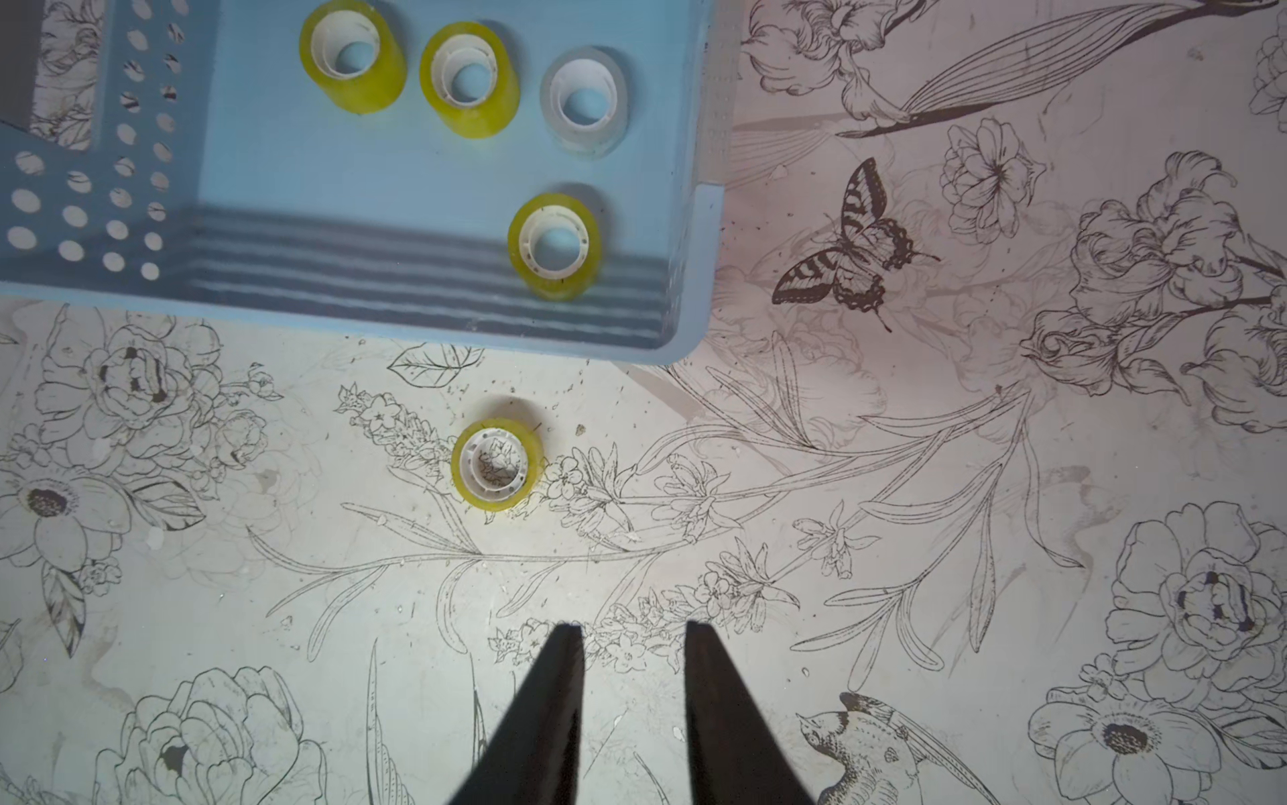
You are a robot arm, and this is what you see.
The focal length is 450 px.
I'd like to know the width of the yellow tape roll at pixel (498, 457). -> 5 cm
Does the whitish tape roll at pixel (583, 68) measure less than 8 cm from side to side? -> Yep
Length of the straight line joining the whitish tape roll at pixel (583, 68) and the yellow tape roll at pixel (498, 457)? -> They're about 20 cm apart.
